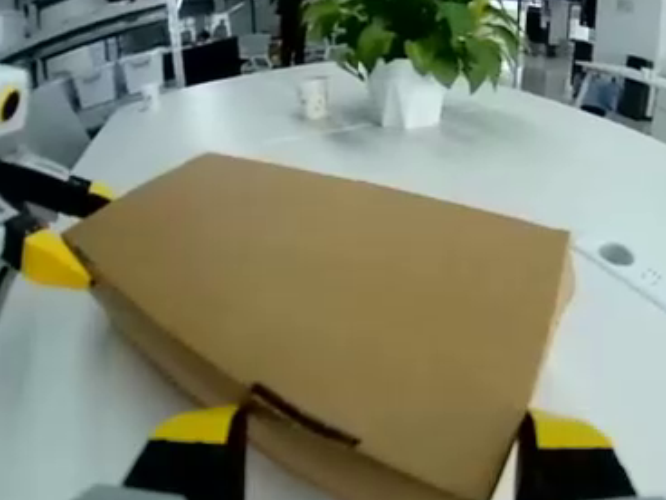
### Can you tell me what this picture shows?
Black and yellow grippers are around a closed brown cardboard box on a white table, with a leafy plant in a white pot and a small cup behind it.

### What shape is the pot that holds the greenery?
It is an angular, faceted pot with flat sides.

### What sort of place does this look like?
An indoor office space

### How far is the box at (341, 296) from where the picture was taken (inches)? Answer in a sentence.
Seen from the camera, the box at (341, 296) lies at a depth of 5.6 inches.

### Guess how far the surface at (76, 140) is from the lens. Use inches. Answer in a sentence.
The surface at (76, 140) appears at a camera distance of 48.1 inches.

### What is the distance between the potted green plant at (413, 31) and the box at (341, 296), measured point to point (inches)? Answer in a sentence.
The distance from the potted green plant at (413, 31) to the box at (341, 296) is 20.7 inches.

